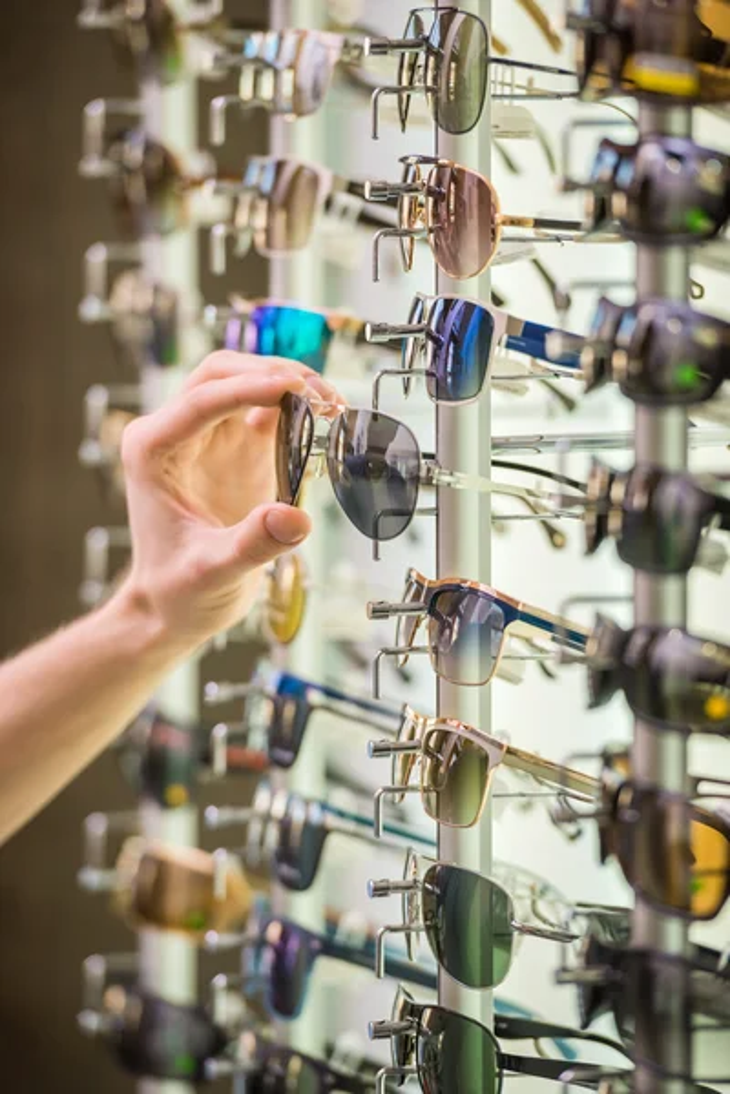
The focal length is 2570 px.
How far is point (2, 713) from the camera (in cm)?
128.5
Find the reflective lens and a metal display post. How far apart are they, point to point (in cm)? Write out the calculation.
Reflective lens: pixel (375, 473), depth ≈ 107.3 cm
Metal display post: pixel (661, 608), depth ≈ 99.2 cm
Gap across the image ≈ 12.3 cm
Depth gap = 107.3 − 99.2 = 8.1 cm
Distance = √(gap across the image² + depth gap²) = √(12.3² + 8.1²) = 14.7 cm
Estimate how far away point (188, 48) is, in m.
1.509
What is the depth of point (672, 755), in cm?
99.5
